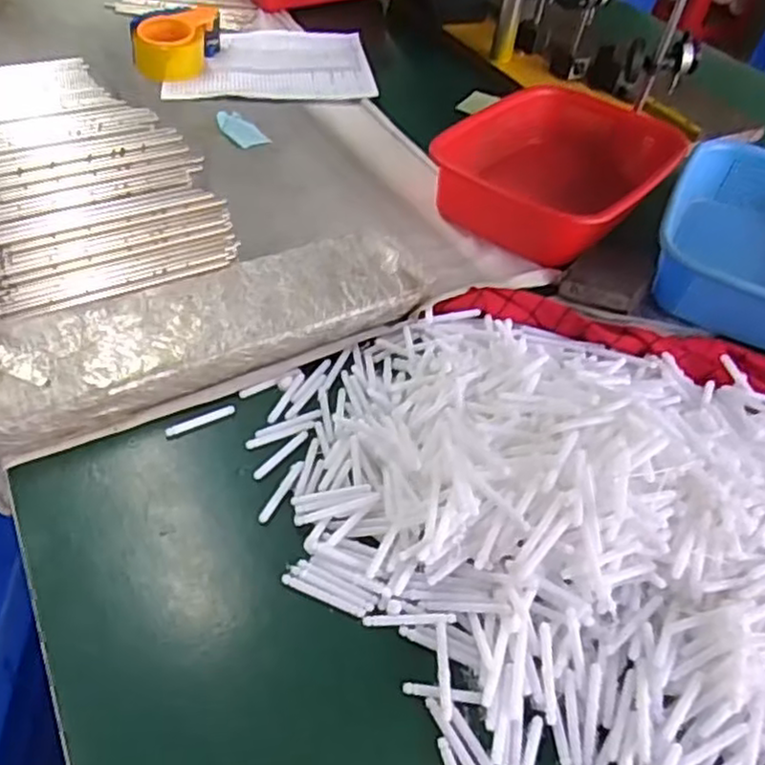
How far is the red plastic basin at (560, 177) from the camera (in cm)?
82.1
